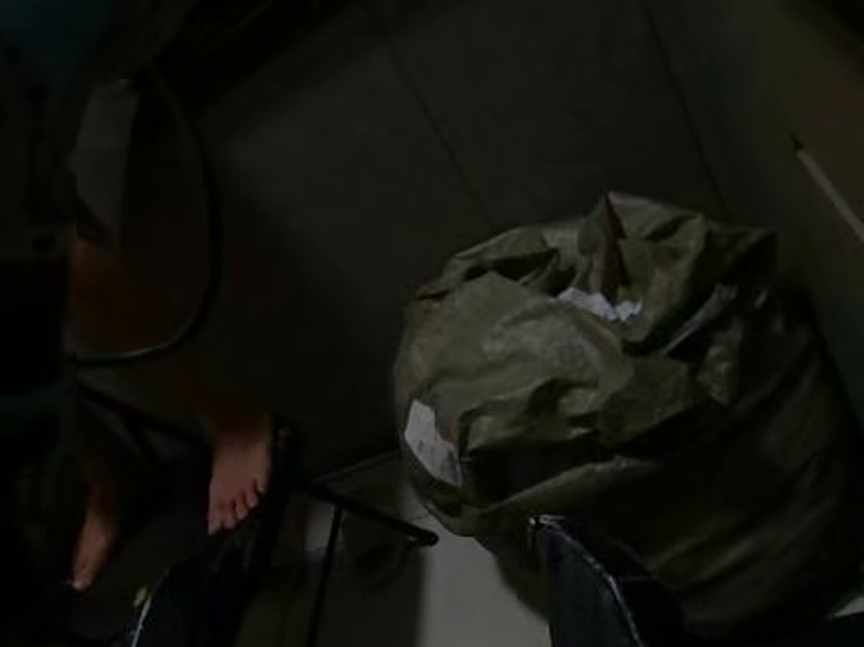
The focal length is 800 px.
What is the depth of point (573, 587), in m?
0.096
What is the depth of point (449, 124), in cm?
111.1
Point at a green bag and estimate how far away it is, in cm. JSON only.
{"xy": [646, 421], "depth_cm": 80.1}
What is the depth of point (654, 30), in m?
0.987
